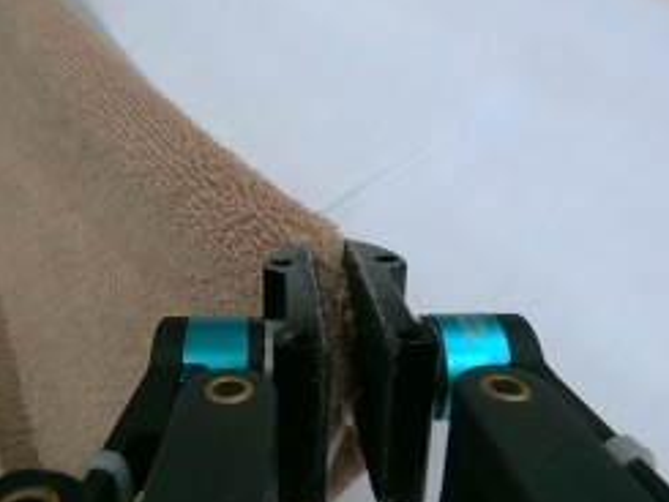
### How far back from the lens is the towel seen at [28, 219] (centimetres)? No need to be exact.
21 centimetres or so.

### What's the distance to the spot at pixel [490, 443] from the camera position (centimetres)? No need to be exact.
It's roughly 6 centimetres from the lens.

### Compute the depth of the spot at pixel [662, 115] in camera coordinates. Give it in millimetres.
234 millimetres, roughly.

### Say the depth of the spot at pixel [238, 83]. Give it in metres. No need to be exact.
The depth is 0.26 metres.

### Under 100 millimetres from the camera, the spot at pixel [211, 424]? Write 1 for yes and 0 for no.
1

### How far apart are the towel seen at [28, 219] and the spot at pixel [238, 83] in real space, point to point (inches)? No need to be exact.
Roughly 4 inches.

